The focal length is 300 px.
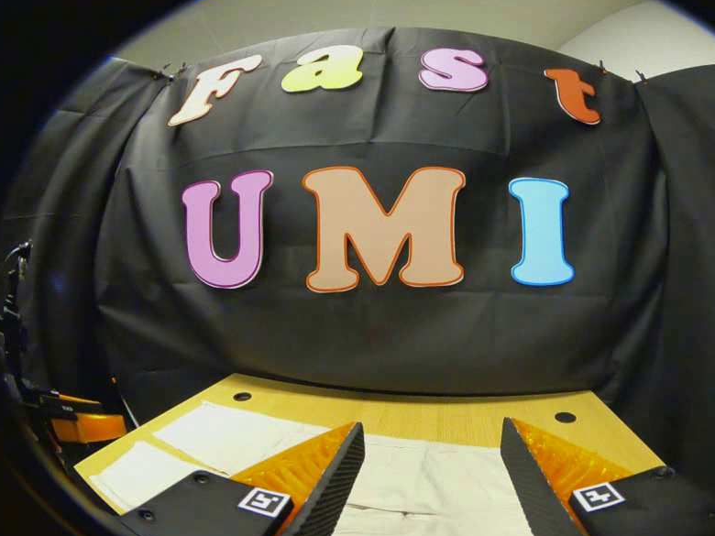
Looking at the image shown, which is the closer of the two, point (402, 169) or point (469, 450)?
point (469, 450)

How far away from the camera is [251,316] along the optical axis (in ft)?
2.451

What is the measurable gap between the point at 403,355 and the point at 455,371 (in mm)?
134

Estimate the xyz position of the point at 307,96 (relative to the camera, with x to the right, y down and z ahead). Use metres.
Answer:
(-0.185, -0.574, 0.735)

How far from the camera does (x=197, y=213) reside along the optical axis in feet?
2.473

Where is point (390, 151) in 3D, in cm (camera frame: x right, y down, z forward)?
(6.7, -33.1, 68.8)

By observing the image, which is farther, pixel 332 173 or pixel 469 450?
pixel 332 173

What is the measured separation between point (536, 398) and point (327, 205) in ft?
2.495

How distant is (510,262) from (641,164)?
0.599m

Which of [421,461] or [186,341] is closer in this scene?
[421,461]

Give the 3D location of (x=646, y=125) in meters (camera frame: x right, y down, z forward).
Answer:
(0.875, -0.607, 0.501)

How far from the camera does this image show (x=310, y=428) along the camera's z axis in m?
0.534

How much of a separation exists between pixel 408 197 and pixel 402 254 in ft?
0.502

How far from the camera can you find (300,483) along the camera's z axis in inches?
3.39

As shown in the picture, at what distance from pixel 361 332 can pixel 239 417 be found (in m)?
0.380

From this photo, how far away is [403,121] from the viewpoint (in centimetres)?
68.8

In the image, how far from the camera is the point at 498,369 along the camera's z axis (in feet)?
2.030

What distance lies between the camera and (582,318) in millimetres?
572

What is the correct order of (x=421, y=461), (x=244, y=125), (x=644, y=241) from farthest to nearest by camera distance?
(x=244, y=125)
(x=644, y=241)
(x=421, y=461)

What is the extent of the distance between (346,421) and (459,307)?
39.7cm

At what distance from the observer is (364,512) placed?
0.276m

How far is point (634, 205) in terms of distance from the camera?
0.537 metres

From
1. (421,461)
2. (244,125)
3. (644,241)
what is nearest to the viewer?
(421,461)
